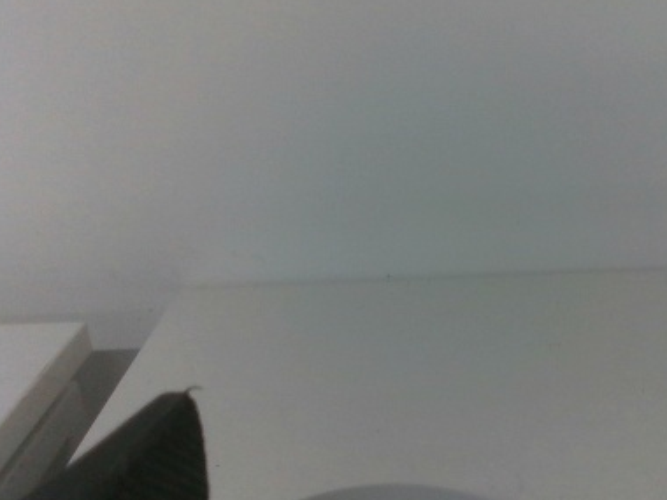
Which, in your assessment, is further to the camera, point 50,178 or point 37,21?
point 50,178

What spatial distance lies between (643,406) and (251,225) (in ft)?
1.100

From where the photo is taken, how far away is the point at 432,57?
581mm

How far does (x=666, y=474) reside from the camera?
394 mm

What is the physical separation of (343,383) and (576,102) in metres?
0.274

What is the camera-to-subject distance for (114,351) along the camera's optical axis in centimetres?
69.5

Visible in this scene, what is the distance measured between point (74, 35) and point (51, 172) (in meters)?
0.109

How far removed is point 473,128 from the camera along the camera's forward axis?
59.8cm

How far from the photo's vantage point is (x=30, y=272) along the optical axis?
2.245 feet

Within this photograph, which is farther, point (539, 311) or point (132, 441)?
point (539, 311)

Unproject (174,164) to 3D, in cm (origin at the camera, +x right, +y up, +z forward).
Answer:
(-12.2, 6.7, 63.5)

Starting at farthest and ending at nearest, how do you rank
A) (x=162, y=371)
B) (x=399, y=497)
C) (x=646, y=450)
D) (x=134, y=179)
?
(x=134, y=179)
(x=162, y=371)
(x=646, y=450)
(x=399, y=497)

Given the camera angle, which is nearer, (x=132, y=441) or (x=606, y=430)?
(x=132, y=441)

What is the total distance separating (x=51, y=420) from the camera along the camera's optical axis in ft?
1.822

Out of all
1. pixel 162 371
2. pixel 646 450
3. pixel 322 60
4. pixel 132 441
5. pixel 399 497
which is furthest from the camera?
pixel 322 60

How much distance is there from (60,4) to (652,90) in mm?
435

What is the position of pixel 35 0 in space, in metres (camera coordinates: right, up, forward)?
(-0.210, 0.178, 0.598)

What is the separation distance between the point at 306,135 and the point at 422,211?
10.8cm

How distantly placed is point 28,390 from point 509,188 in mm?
366

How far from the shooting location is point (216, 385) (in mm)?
525

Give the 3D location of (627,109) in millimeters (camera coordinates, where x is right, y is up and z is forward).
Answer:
(222, 107, 580)

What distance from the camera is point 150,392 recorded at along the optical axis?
0.527 metres

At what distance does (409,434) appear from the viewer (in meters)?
0.452
